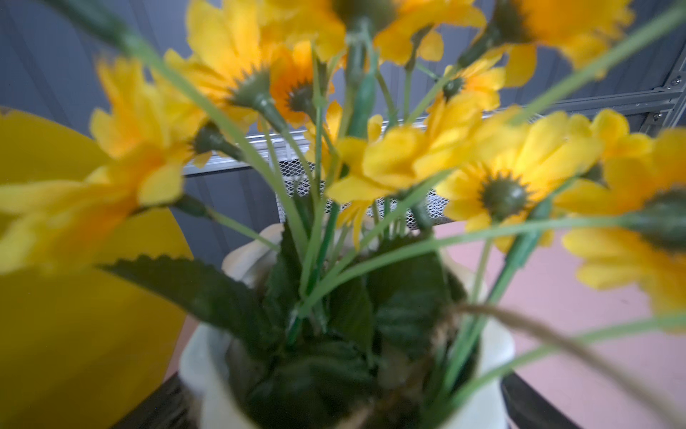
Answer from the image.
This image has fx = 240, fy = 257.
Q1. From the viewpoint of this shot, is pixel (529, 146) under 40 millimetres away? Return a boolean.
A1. false

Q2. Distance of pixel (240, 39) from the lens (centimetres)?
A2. 7.2 centimetres

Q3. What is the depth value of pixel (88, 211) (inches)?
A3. 2.5 inches

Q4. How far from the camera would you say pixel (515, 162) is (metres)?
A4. 0.080 metres

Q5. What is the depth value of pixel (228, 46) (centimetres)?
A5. 7.3 centimetres

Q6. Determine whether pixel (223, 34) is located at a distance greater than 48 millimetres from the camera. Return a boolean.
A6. true

